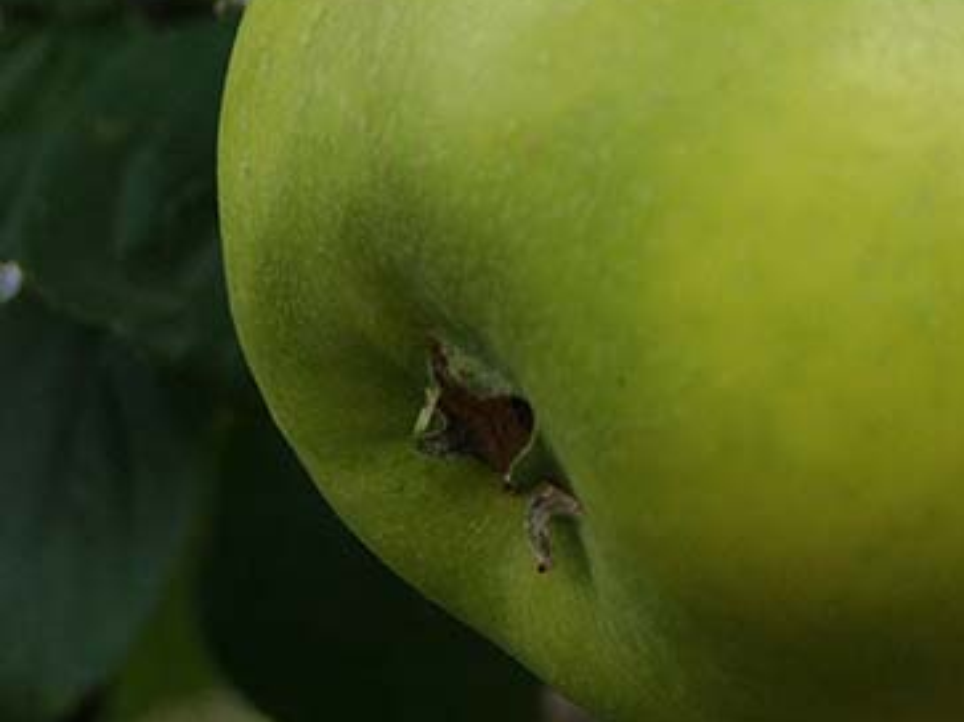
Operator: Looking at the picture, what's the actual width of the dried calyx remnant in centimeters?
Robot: Best guess: 0.7 centimeters.
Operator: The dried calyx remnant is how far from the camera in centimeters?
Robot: Roughly 22.9 centimeters from the viewpoint.
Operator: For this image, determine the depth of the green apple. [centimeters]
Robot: Its depth is about 19.9 centimeters.
